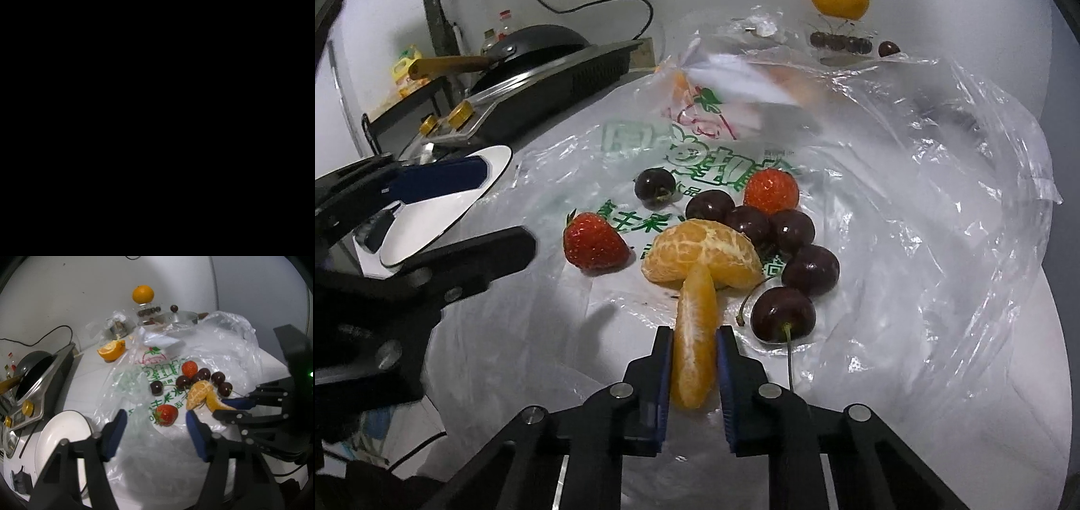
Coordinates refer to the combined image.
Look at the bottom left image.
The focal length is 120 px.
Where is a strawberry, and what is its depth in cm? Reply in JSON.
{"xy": [165, 414], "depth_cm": 16.1}
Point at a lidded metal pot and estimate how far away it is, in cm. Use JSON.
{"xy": [181, 316], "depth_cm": 37.5}
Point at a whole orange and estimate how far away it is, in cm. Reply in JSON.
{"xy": [143, 294], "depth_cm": 39.0}
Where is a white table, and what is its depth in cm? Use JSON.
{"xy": [93, 373], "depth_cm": 33.8}
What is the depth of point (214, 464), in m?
0.048
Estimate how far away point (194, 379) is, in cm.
20.5
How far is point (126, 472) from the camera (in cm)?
12.6
